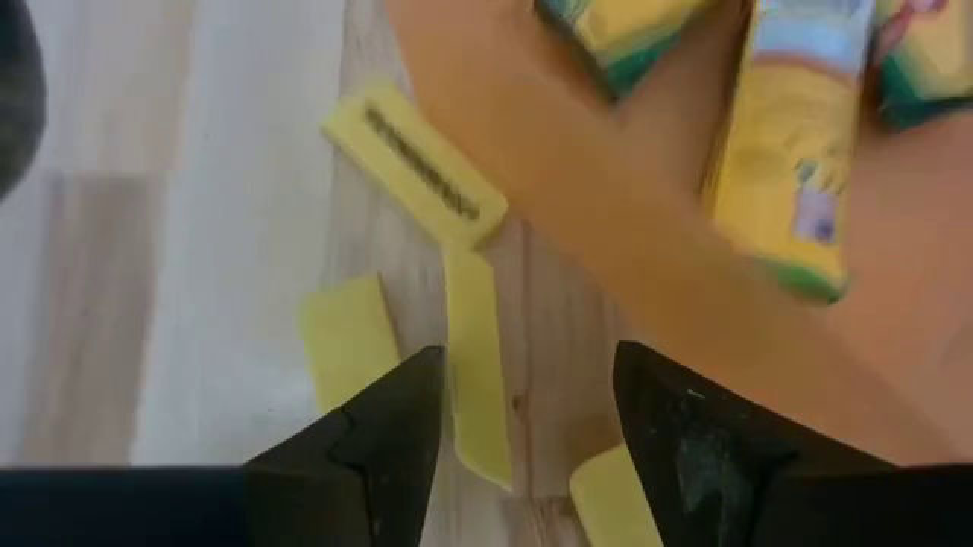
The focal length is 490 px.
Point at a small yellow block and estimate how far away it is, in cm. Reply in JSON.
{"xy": [478, 395], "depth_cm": 12.3}
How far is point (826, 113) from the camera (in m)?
0.14
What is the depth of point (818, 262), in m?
0.13
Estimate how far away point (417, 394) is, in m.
0.08
